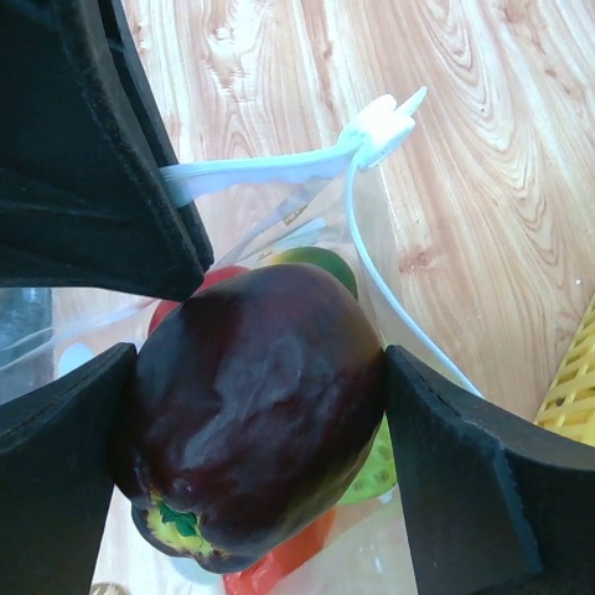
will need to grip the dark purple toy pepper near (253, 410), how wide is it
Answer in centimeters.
8 centimeters.

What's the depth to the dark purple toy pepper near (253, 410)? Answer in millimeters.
112 millimeters.

